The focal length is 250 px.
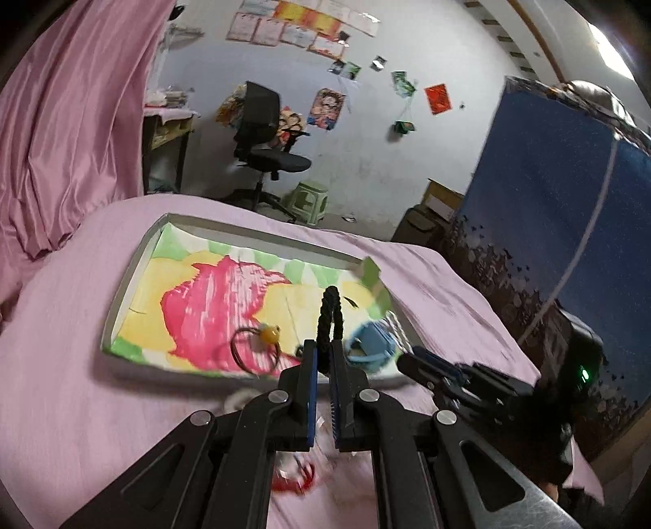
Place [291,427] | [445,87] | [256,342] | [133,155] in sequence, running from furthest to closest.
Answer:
[445,87] > [133,155] > [256,342] > [291,427]

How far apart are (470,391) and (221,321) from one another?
25.2 centimetres

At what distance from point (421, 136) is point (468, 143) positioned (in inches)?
31.13

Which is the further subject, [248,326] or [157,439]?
[248,326]

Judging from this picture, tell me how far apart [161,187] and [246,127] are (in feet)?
2.838

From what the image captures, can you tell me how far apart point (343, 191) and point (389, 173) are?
532 mm

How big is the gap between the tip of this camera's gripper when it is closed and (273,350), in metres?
0.122

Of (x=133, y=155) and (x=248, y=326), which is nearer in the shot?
(x=248, y=326)

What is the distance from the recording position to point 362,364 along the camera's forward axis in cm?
24.4

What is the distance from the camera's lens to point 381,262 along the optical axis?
0.547m

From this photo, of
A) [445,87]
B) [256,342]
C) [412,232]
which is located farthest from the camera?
[445,87]

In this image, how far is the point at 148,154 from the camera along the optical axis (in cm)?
64.7

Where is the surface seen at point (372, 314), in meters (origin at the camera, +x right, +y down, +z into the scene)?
(0.079, 0.048, 0.376)

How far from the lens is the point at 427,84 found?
68.54 inches

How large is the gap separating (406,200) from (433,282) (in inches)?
91.01

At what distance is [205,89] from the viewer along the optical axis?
51.86 inches

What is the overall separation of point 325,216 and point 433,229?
1206mm

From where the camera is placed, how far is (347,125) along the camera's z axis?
6.170 feet

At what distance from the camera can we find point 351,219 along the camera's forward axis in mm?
2517

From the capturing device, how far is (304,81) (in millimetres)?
1527

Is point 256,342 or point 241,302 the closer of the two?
point 256,342

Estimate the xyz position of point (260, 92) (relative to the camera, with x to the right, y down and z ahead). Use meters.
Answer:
(-0.429, -1.346, 1.348)

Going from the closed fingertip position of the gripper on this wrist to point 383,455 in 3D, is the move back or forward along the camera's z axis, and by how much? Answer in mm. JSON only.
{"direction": "back", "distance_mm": 79}

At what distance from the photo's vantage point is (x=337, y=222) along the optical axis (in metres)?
2.460

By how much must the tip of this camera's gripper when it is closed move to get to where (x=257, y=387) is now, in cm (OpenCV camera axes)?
(-4.9, 4.6, 4.7)

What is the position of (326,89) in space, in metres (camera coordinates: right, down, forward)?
(0.039, -1.602, 1.620)

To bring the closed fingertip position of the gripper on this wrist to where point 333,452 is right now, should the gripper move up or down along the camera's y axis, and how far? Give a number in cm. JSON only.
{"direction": "down", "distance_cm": 10.8}
